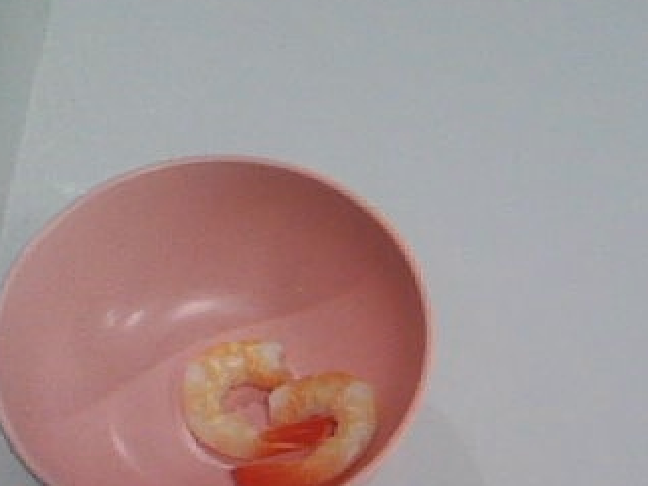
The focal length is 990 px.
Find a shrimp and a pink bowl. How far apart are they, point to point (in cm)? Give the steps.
Shrimp: pixel (233, 365), depth ≈ 35.0 cm
Pink bowl: pixel (193, 254), depth ≈ 35.1 cm
Gap across the image ≈ 4.2 cm
Depth gap = 35.1 - 35.0 = 0.1 cm
Distance = √(gap across the image² + depth gap²) = √(4.2² + 0.1²) = 4.2 cm
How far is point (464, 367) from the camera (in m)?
0.367
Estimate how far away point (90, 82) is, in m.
0.433
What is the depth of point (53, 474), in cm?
28.5
